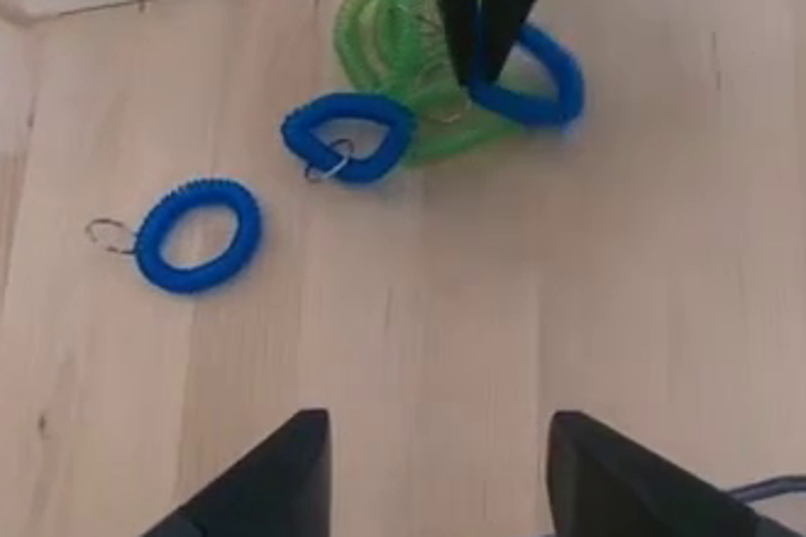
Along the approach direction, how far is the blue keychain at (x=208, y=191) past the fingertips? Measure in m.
0.239 meters
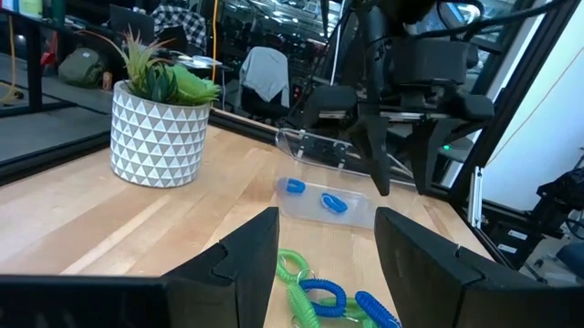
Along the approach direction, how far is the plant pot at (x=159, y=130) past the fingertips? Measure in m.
0.291 meters
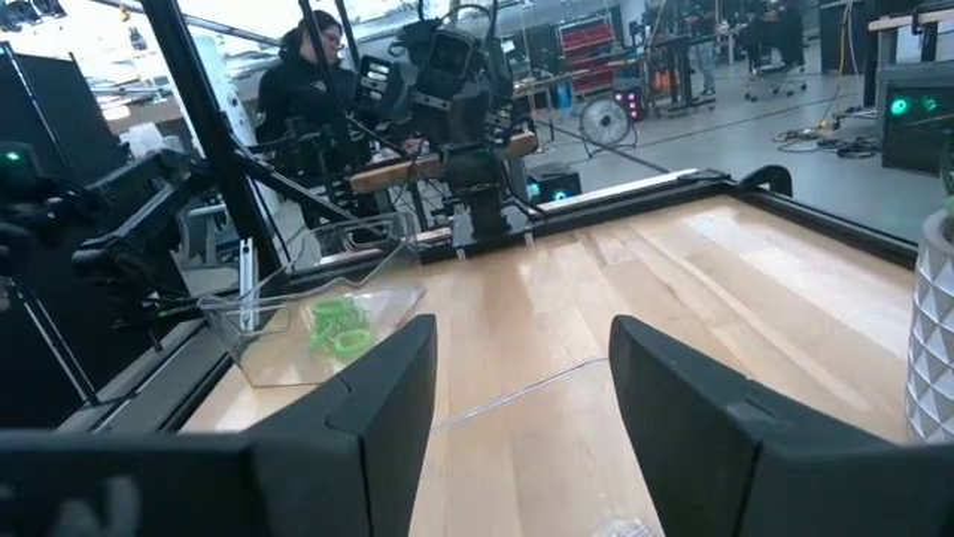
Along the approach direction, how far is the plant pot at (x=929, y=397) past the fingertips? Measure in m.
0.119 meters
